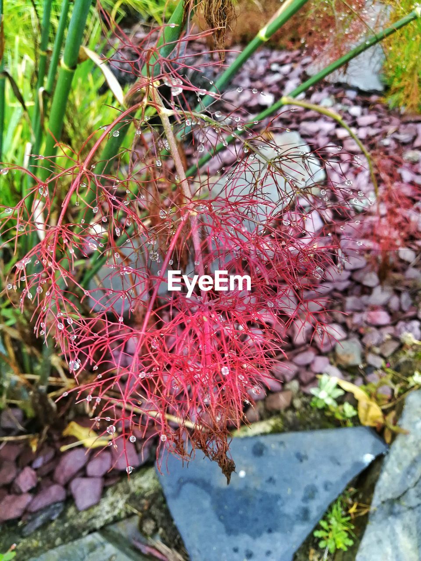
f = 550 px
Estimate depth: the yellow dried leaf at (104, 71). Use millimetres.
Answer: 345
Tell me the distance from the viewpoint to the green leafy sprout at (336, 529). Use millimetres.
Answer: 474
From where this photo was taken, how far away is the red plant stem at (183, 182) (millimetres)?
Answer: 287
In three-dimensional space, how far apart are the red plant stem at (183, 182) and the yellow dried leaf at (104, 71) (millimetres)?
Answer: 112
